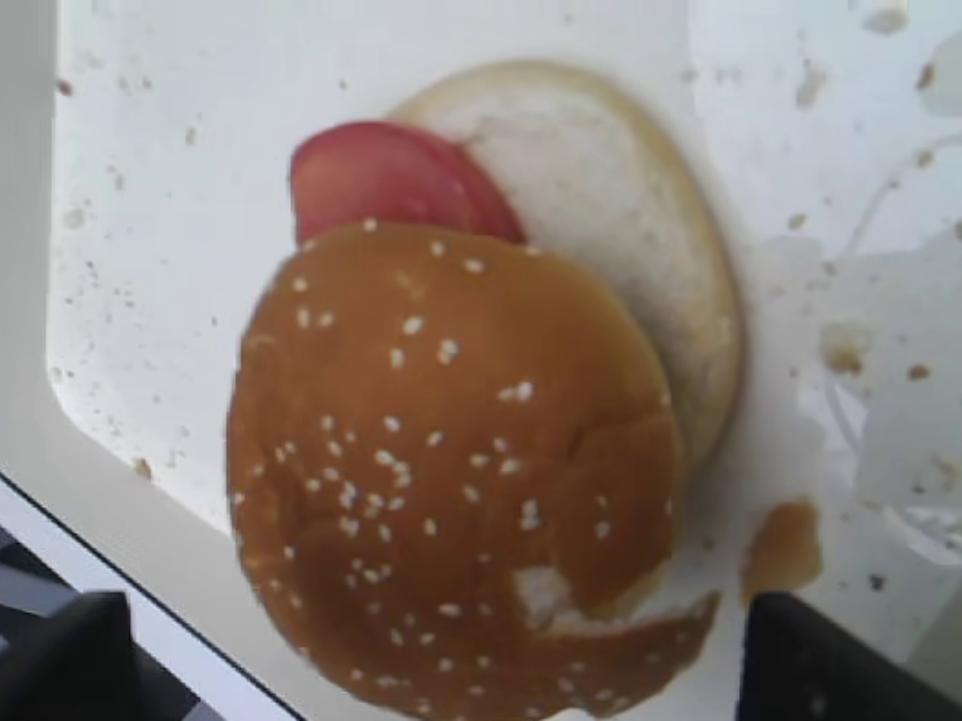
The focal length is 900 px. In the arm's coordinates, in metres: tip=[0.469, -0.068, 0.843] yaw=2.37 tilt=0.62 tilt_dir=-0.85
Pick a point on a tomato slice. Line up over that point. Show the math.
Tomato slice: at (381, 179)
Going straight down, the gripper lands at: (498, 613)
Gap right in the image ~ -0.043 m
Gap up in the image ~ 0.057 m
Image right, in the arm's axes = (cos(yaw), sin(yaw)) = (cos(2.37), sin(2.37)) = (-0.717, 0.697)
Image up, in the arm's axes = (-sin(yaw), cos(yaw)) = (-0.697, -0.717)
Move = gap right * image right + gap up * image up = -0.043 * (-0.717, 0.697) + 0.057 * (-0.697, -0.717) = (-0.009, -0.071) m
Target = tip + move = (0.469, -0.068) + (-0.009, -0.071) = (0.460, -0.139) m
Length of the move = sqrt((-0.009)**2 + (-0.071)**2) = 0.072 m
Lined up before the move (within 0.02 m)? 0.072 >= 0.02, so no
